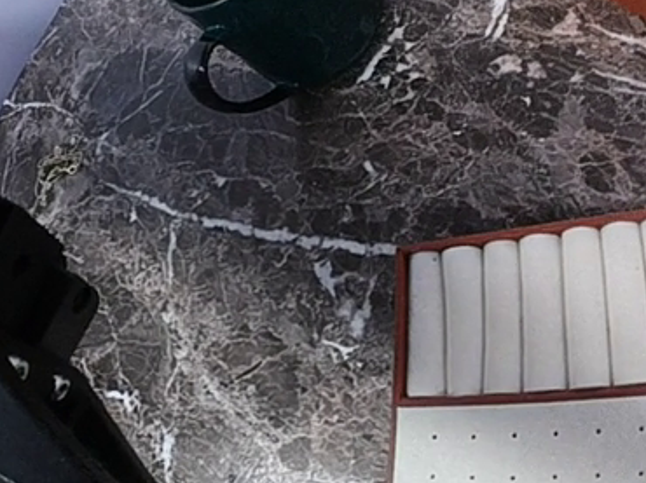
Query: What's the depth of pixel x=435, y=6 in this frame?
Result: ~297 mm
Query: i need the depth for pixel x=613, y=410
Result: ~175 mm
Query: How far off is pixel x=299, y=14 from pixel x=479, y=293?
Result: ~150 mm
Query: Depth of pixel x=432, y=171 from the viewer?
Result: ~267 mm
